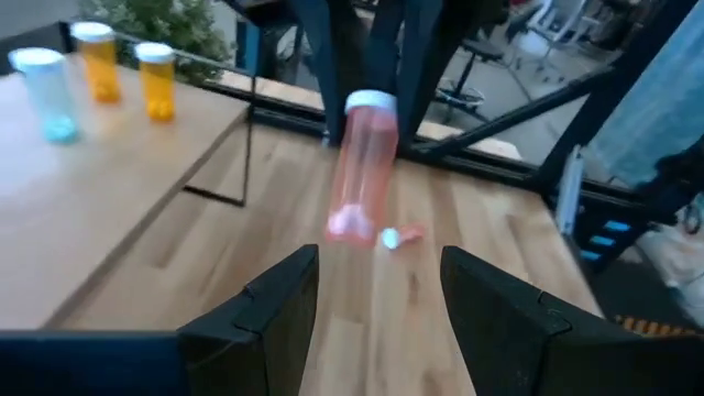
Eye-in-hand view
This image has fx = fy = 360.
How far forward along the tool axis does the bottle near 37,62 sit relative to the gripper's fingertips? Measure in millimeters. About 151 millimeters along the axis.
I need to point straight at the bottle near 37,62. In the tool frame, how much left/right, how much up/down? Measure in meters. You'd move 0.218 meters left and 0.062 meters up.
